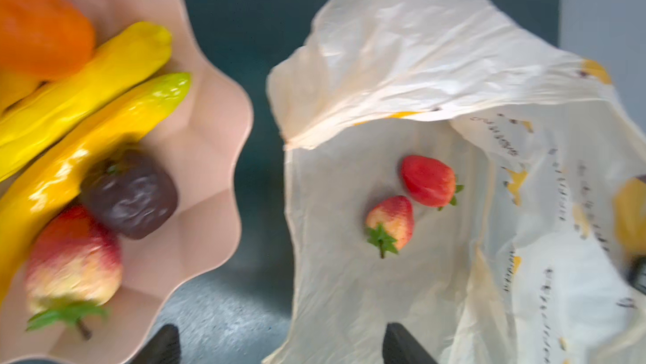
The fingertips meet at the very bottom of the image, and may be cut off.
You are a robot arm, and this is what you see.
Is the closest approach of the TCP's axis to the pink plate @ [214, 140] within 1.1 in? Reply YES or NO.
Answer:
NO
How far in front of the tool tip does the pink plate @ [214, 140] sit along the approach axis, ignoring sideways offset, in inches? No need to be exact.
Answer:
About 6 in, forward only.
